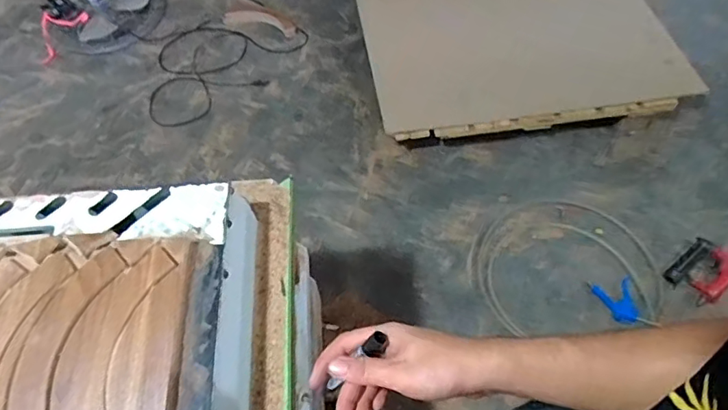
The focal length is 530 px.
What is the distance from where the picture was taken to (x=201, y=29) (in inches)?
87.04

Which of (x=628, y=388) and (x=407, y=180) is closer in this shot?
(x=628, y=388)

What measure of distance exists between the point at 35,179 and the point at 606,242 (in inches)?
76.54

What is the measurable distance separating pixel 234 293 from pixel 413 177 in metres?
1.201

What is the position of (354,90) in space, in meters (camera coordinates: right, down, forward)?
(-0.038, -0.439, 2.040)

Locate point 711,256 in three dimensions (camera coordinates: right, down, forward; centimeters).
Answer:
(100.9, 15.0, 154.7)

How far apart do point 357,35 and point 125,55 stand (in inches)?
38.22

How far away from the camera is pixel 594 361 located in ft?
1.484

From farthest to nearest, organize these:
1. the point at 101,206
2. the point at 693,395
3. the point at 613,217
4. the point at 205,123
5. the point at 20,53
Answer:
the point at 20,53 > the point at 205,123 > the point at 613,217 > the point at 101,206 > the point at 693,395

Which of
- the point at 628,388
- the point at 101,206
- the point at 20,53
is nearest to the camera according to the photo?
the point at 628,388

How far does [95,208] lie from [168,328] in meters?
0.248

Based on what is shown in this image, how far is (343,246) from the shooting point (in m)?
1.699

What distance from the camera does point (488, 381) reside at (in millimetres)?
456

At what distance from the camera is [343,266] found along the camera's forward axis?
1.694 metres

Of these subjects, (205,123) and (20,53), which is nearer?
(205,123)

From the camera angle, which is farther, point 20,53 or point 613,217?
point 20,53

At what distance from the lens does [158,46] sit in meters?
2.214

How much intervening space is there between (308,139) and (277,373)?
4.186ft

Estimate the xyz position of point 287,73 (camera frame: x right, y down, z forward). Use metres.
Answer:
(-0.305, -0.524, 2.126)

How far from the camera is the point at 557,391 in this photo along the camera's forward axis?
45.5 centimetres

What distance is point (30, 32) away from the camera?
225.5 centimetres

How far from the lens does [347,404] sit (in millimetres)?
517

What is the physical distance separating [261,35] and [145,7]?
61.3 cm
